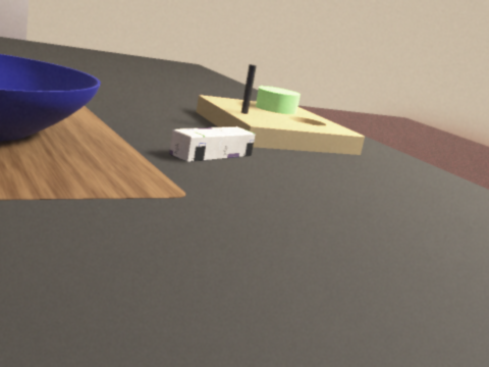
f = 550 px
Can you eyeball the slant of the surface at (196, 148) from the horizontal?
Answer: 90°
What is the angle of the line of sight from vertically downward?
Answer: 74°
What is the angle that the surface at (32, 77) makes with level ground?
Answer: 51°
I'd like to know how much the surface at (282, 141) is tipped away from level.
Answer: 90°
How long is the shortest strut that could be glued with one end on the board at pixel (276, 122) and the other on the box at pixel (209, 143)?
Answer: 2 centimetres
